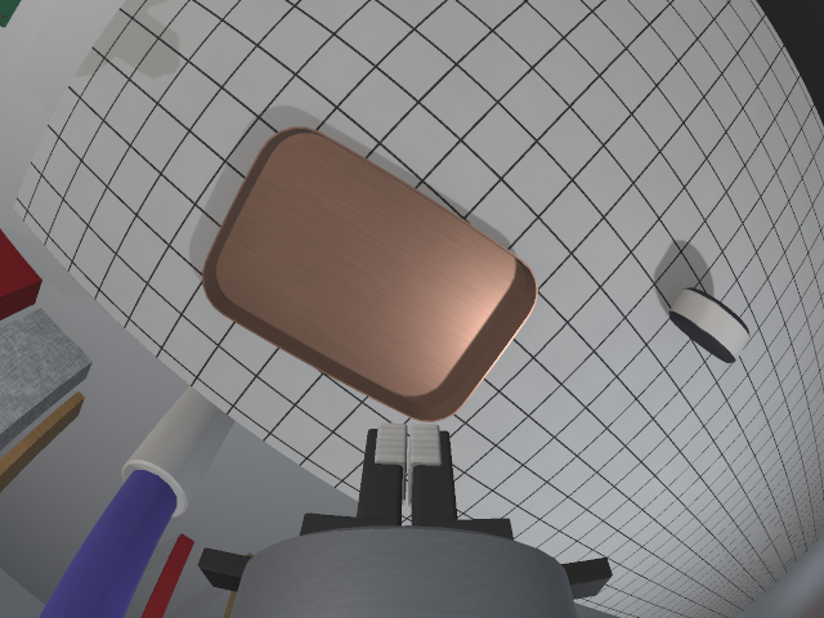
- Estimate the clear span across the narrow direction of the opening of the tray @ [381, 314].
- About 6.2 inches.
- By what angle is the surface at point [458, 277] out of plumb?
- About 90 deg.
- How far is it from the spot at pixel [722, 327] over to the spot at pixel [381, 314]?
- About 11.8 inches.
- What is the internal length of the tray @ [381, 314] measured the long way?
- About 9.5 inches.
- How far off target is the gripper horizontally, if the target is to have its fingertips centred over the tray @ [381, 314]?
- About 0.8 inches.
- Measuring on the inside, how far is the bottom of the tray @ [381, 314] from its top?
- About 1.0 inches.
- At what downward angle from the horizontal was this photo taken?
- About 72 deg.
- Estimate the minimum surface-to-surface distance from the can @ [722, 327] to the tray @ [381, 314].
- About 5.6 inches.
